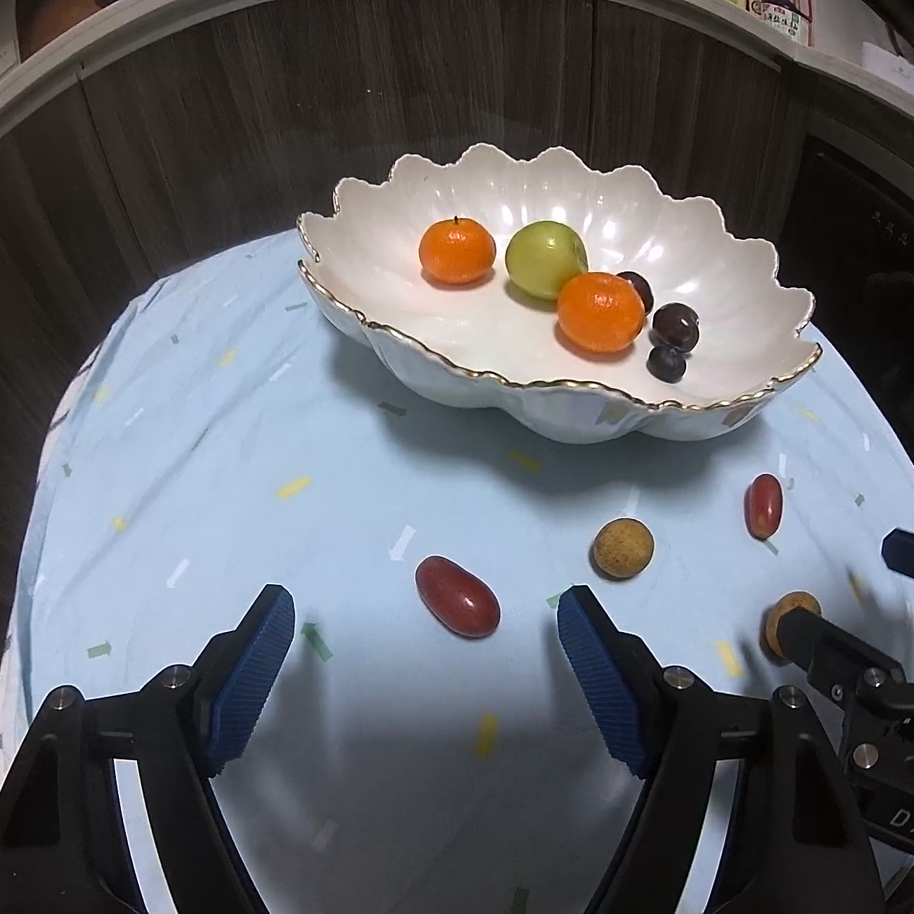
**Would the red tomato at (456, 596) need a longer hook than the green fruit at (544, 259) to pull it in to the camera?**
no

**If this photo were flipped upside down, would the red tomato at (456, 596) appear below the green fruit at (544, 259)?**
no

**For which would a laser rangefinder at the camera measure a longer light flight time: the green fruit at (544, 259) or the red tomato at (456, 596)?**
the green fruit

